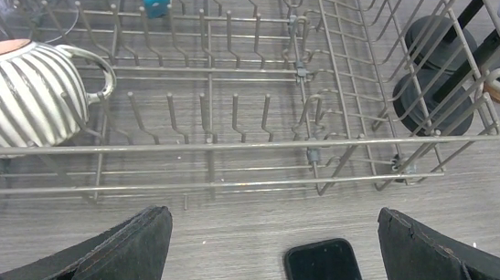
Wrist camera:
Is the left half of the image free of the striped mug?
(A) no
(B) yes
A
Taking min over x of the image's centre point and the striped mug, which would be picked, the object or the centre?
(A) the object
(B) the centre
A
